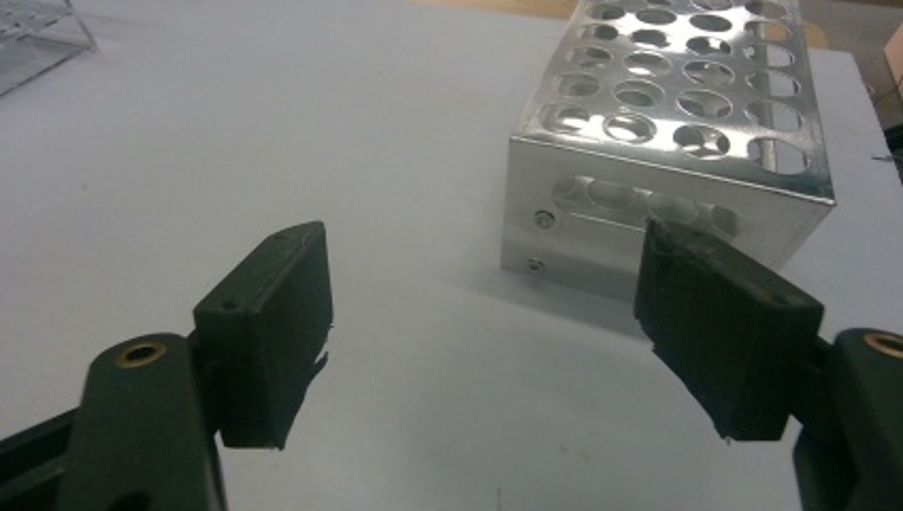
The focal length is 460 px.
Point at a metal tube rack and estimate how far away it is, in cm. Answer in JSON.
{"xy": [671, 139], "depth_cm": 15.7}
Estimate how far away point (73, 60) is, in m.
0.36
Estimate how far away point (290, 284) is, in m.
0.08
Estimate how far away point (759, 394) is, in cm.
7.3
